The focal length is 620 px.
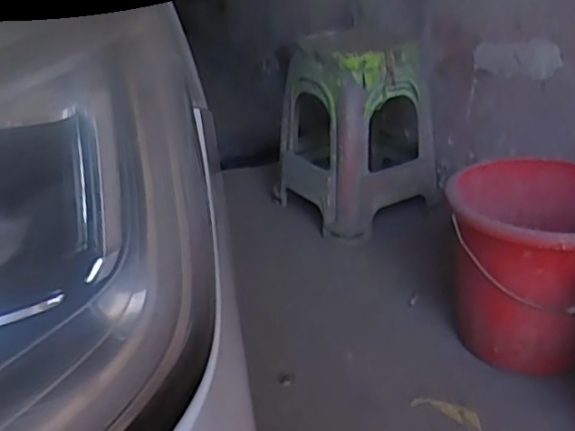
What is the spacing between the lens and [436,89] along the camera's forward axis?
5.866 ft

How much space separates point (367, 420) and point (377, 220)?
722 millimetres

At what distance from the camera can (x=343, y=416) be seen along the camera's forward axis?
1.120 meters

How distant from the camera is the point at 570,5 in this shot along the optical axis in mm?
1308

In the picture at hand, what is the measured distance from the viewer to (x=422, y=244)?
5.465 ft

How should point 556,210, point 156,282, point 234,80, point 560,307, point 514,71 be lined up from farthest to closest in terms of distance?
point 234,80 → point 514,71 → point 556,210 → point 560,307 → point 156,282

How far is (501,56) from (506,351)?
31.10 inches

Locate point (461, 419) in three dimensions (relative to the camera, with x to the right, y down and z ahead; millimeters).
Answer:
(311, 366, 1089)

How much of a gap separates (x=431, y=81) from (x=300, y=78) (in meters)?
0.402

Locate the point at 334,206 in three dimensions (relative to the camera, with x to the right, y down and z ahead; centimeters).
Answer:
(12.9, -2.4, 168.8)

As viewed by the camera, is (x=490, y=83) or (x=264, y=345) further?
(x=490, y=83)

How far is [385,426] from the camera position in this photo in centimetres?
109.6

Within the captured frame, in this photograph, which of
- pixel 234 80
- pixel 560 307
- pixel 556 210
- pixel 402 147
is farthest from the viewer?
pixel 234 80

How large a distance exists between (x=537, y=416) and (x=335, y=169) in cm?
81.8

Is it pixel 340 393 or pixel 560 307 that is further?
pixel 340 393

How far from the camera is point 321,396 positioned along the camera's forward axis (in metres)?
1.171

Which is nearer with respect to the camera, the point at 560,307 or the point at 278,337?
the point at 560,307

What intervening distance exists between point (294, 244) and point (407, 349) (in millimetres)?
466

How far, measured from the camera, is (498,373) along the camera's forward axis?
1.181m

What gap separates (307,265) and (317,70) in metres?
0.519

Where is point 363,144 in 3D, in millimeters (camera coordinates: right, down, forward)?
(200, -187, 1610)

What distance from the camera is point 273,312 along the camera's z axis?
53.19 inches

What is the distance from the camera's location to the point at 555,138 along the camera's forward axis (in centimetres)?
146.5
